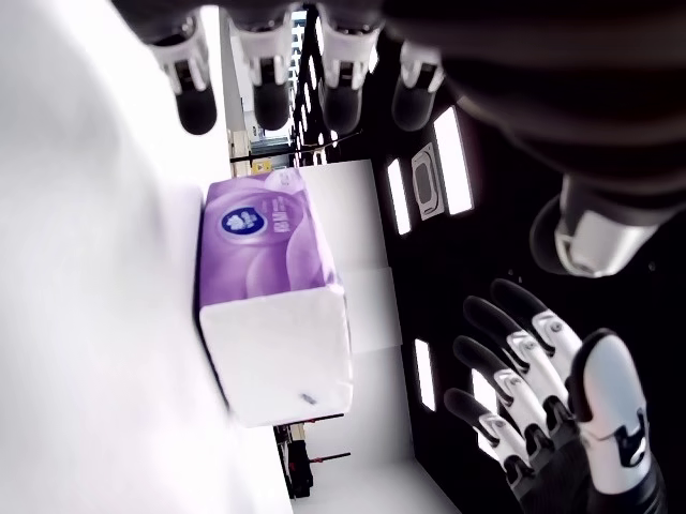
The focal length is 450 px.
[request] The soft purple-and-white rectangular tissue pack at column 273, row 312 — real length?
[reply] ~156 mm.
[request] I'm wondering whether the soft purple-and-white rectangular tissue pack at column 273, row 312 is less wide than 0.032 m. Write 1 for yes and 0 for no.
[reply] 0
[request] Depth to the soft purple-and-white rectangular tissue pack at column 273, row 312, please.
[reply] ~196 mm.
